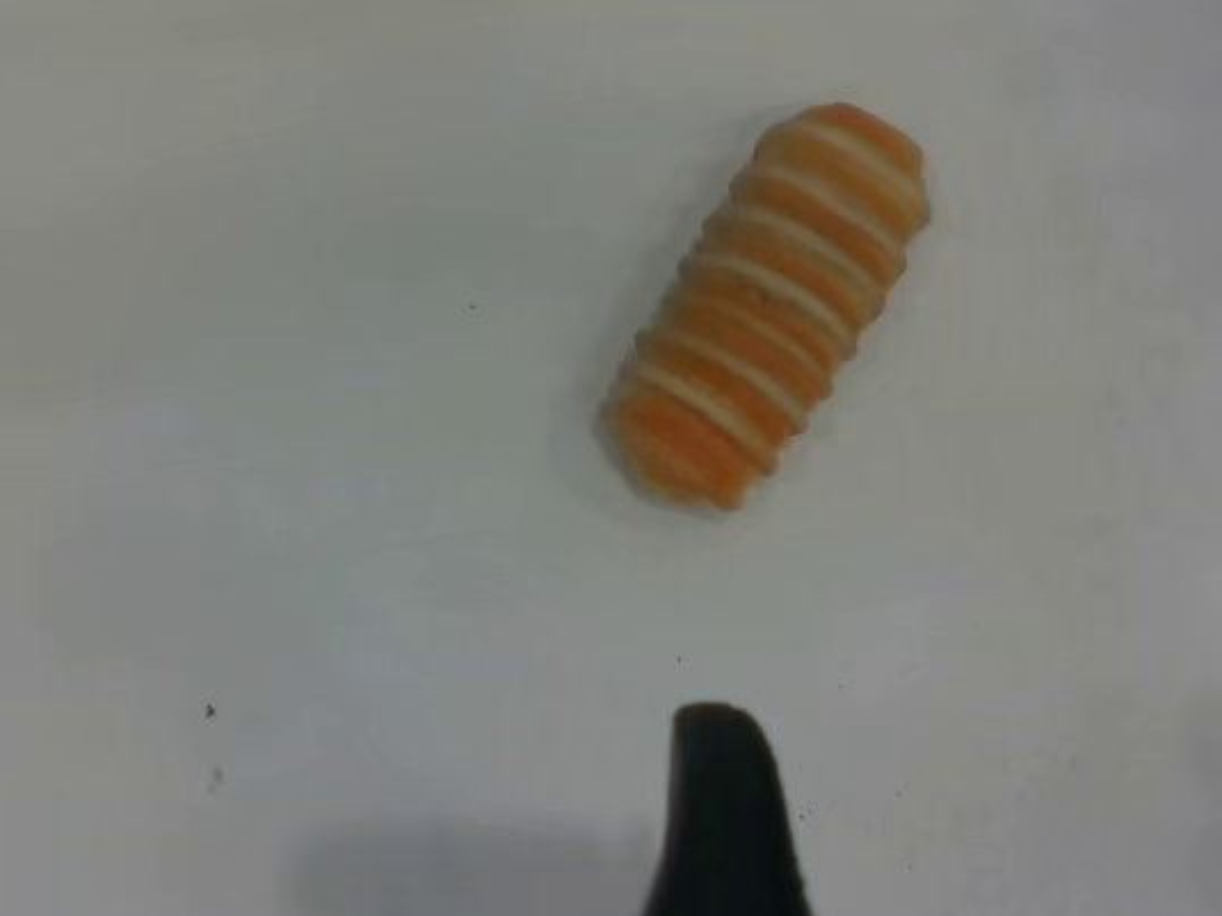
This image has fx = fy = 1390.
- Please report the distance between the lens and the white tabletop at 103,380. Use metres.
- 0.486 m or so.
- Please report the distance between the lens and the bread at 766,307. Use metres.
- 0.443 m or so.
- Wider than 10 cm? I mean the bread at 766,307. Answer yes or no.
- No
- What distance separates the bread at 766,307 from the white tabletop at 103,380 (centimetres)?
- They're about 22.7 cm apart.
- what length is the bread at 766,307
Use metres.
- It's 0.148 m long.
